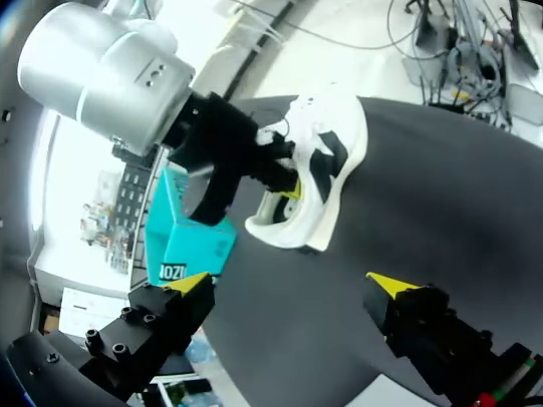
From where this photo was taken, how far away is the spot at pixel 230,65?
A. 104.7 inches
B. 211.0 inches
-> A. 104.7 inches
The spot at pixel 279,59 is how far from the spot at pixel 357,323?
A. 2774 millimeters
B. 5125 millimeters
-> A. 2774 millimeters
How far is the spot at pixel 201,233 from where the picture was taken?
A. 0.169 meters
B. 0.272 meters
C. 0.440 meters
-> C. 0.440 meters
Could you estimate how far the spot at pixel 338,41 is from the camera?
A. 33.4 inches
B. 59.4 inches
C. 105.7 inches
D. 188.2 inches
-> B. 59.4 inches
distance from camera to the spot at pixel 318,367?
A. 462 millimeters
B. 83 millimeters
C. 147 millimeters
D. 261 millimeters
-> D. 261 millimeters
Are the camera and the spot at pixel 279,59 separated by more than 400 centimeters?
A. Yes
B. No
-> B. No
